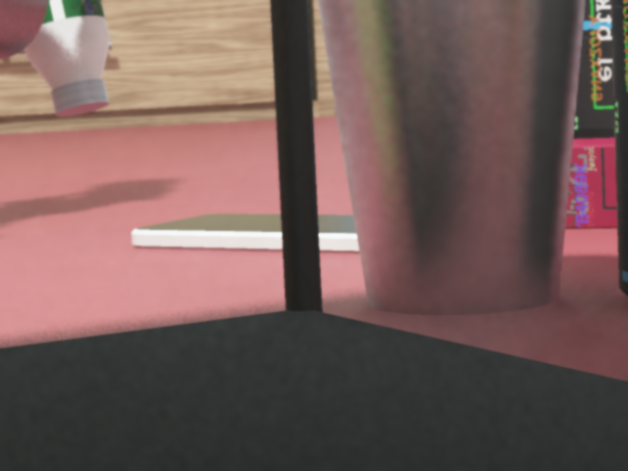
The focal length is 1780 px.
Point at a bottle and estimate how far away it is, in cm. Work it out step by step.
Pixel: (73, 55)
Endpoints: (27, 58), (105, 58)
Size in the image = 105 - 27 = 78 px
Physical size ≈ 4.2 cm
Distance from the camera = focal length · physical size / size in the image = 1780 · 4.2 / 78 = 95.8 cm
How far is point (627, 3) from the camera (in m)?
0.542
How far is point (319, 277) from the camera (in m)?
0.531
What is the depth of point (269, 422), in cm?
37.8
